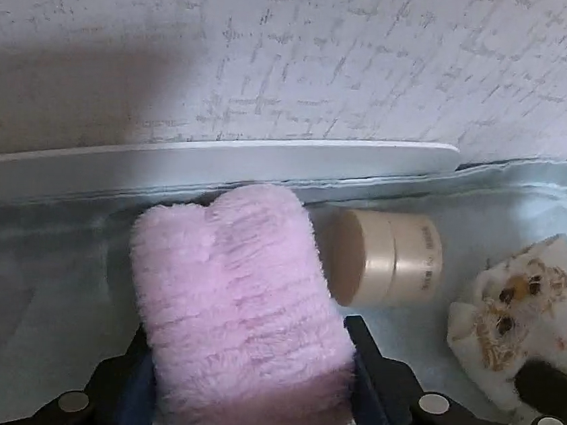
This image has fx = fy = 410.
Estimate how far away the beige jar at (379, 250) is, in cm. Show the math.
Physical size ≈ 3.3 cm
Edges: (375, 211), (387, 307)
Size in pixels = √((387 − 375)² + (307 − 211)²) = 97 px
Depth = focal length × physical size ÷ size in pixels = 410 × 3.3 ÷ 97 = 13.9 cm
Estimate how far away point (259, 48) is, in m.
0.09
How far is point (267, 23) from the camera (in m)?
0.09
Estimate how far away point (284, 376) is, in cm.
9.5
